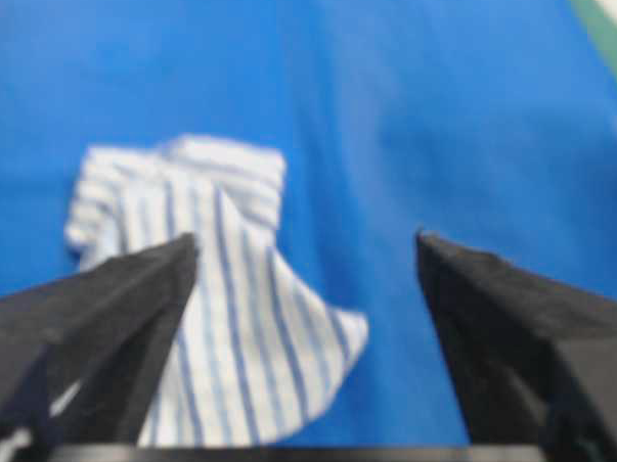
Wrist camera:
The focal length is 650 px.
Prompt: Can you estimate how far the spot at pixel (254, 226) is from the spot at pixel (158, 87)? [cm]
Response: 15.4 centimeters

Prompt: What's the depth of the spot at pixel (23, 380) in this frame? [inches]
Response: 3.5 inches

